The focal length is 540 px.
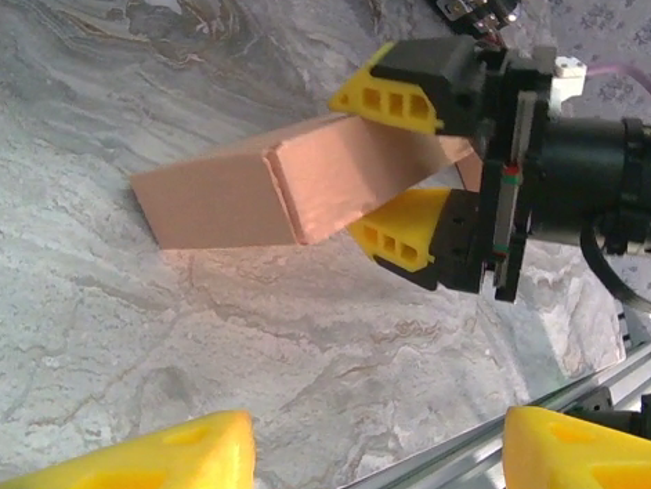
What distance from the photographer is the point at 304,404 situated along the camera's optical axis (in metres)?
0.319

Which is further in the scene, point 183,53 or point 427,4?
point 427,4

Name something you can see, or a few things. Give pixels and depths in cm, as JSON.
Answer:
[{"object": "box", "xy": [239, 185], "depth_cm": 21.8}]

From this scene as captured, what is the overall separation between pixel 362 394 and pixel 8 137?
0.789ft

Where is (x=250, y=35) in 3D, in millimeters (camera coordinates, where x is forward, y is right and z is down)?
(349, -47, -134)

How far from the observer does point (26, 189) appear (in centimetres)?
24.5

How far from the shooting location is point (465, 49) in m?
0.229

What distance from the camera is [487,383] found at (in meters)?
0.444

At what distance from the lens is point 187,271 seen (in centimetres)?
28.7

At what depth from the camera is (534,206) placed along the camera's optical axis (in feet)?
0.717

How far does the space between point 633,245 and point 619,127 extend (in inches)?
1.93

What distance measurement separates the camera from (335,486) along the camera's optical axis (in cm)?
32.1

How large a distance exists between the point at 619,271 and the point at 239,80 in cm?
66.0

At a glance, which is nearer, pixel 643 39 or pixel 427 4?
pixel 427 4

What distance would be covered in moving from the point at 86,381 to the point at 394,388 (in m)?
0.200

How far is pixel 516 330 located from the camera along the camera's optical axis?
49.0 cm

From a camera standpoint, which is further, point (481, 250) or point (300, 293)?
point (300, 293)

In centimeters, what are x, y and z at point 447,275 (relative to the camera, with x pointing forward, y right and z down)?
(24.8, 5.6, 1.4)
